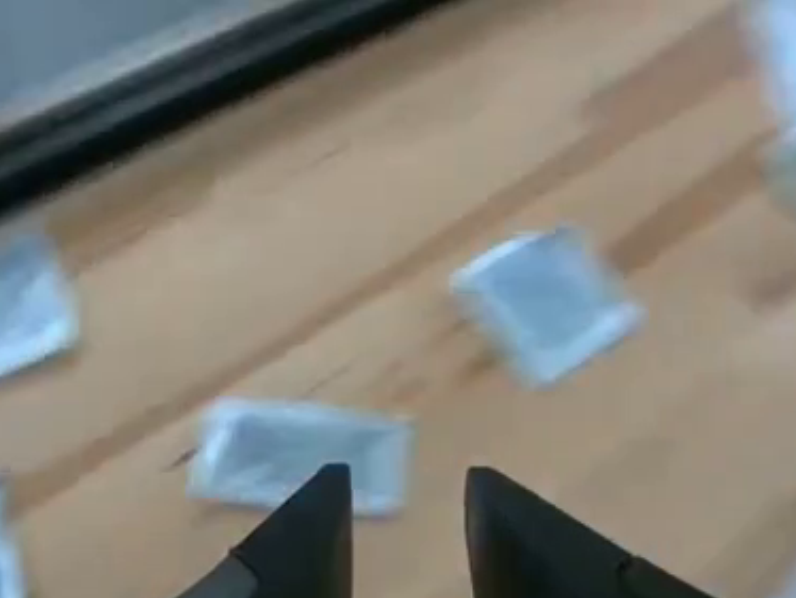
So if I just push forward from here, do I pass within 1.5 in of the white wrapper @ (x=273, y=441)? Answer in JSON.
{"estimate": false}
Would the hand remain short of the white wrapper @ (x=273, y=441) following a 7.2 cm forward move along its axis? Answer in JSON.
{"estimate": true}
